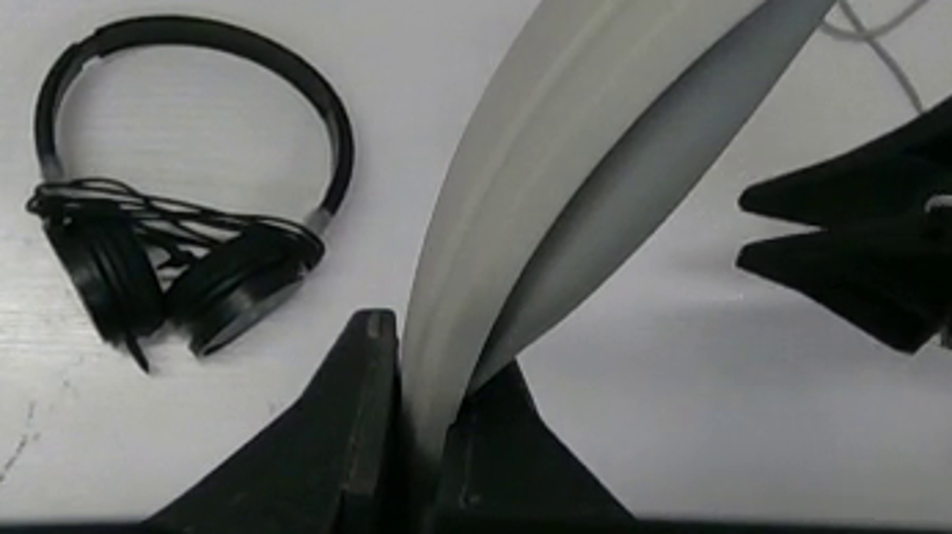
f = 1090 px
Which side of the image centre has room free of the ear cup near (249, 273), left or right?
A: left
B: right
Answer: B
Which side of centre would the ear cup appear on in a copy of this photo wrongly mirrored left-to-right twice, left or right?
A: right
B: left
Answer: B
